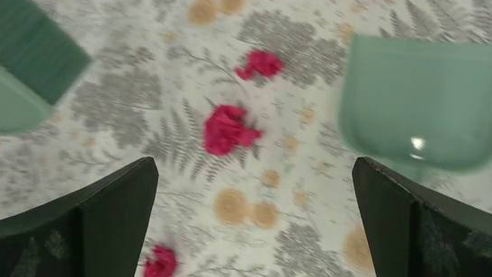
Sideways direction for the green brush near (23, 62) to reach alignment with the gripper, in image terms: right.
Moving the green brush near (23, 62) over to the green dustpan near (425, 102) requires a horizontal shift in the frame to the right.
